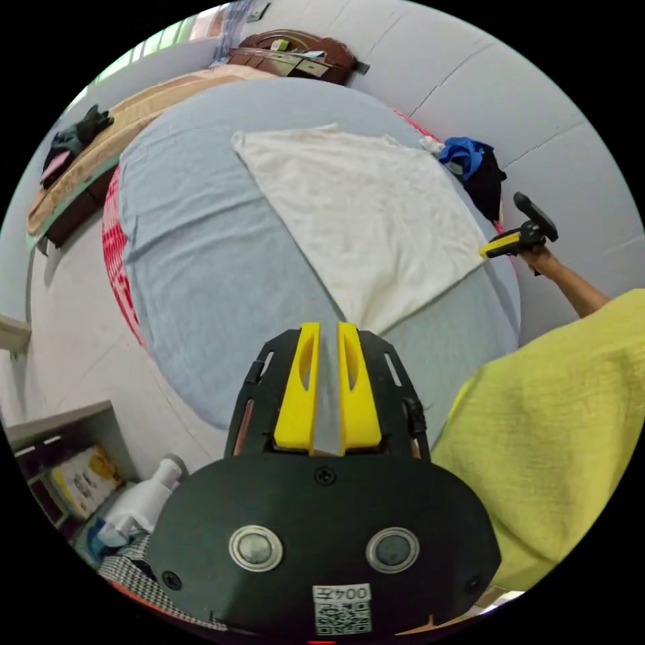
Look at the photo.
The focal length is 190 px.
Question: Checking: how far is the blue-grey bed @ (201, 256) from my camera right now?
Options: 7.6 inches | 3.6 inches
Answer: 7.6 inches

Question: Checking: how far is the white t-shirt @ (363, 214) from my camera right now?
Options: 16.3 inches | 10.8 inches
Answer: 10.8 inches

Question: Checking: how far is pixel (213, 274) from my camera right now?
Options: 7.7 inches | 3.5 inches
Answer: 7.7 inches

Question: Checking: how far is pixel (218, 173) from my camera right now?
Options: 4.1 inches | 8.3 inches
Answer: 8.3 inches

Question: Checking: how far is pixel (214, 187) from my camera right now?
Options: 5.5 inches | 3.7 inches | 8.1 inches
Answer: 8.1 inches

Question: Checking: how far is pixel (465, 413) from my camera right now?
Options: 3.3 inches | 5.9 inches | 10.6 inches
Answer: 10.6 inches

